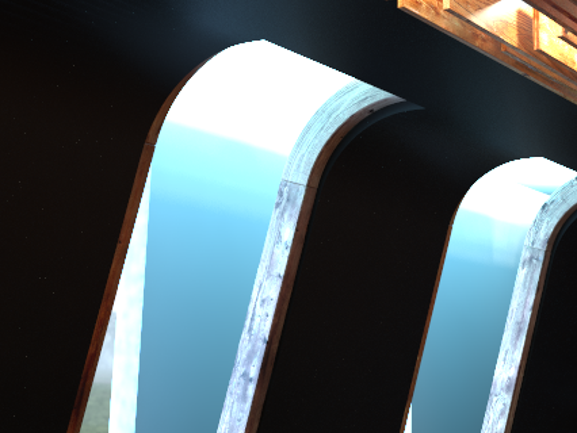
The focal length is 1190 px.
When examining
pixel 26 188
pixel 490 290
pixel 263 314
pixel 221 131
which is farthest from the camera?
pixel 490 290

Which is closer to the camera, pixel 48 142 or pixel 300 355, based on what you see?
pixel 48 142

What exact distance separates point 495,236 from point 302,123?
130 inches

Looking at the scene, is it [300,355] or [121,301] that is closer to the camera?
[300,355]

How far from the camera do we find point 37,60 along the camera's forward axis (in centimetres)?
467

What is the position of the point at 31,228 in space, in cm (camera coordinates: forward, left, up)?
(493, 106, -5)

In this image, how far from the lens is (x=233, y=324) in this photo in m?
7.87

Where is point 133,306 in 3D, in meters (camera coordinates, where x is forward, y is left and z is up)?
(7.18, 0.92, -0.53)

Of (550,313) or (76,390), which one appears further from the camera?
(550,313)

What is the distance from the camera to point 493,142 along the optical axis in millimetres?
7113

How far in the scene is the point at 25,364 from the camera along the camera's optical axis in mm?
5083

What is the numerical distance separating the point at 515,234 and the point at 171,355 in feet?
17.3

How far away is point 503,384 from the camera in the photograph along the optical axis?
365 inches

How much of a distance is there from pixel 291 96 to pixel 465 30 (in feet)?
12.9

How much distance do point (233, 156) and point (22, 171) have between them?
3.22m

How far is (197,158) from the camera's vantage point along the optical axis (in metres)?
7.62

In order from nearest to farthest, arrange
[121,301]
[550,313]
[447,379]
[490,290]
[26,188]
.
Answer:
[26,188], [121,301], [550,313], [447,379], [490,290]

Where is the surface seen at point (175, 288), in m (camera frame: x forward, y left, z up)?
(7.40, 0.69, -0.44)

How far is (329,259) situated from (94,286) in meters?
1.83

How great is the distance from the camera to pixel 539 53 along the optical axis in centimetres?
478

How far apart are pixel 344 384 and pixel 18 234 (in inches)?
113

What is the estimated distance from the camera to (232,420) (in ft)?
21.6

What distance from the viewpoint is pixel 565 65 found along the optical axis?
485cm
